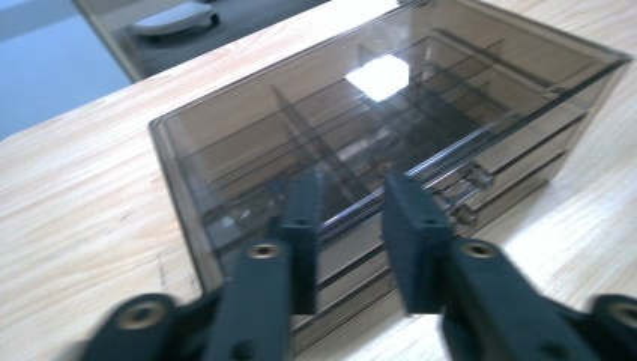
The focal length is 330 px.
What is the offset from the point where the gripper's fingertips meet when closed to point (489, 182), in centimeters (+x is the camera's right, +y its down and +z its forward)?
(7.0, -0.6, 3.8)

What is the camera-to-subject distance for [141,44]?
5.478 ft

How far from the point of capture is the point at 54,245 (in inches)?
10.88

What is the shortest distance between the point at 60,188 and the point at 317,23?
355 mm

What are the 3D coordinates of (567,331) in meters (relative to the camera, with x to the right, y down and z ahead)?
(0.038, 0.023, 0.049)

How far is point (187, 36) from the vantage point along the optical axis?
1.649 meters

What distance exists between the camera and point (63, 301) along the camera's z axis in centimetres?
24.4

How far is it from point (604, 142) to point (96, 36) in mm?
1408

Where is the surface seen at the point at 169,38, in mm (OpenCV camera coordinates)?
(-770, -732, 1667)

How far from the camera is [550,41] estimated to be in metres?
0.187

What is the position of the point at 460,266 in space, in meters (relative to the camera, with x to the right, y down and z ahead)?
(0.029, 0.018, 0.066)

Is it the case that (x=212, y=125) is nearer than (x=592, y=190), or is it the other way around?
(x=212, y=125)

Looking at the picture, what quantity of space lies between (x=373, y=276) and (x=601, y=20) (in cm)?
39.9

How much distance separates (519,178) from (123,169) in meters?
0.340

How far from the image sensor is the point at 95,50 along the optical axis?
1.145m

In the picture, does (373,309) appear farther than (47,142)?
No

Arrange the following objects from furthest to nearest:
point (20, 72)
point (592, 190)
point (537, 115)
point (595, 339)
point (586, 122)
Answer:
point (20, 72) > point (592, 190) > point (586, 122) > point (537, 115) > point (595, 339)

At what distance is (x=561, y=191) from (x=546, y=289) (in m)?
0.080

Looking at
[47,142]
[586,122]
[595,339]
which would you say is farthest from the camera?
[47,142]

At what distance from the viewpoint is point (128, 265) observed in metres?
0.254

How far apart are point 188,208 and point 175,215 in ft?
0.475

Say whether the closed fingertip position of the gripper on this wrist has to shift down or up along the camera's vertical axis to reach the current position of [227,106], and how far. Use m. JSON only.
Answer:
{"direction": "up", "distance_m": 0.055}

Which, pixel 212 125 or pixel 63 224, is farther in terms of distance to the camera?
pixel 63 224

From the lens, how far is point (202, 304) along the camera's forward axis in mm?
68

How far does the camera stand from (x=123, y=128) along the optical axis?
14.18 inches

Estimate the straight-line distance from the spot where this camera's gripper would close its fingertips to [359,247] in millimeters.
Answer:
40

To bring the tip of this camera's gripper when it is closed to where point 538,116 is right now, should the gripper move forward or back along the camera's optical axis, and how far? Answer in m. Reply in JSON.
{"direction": "forward", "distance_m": 0.038}
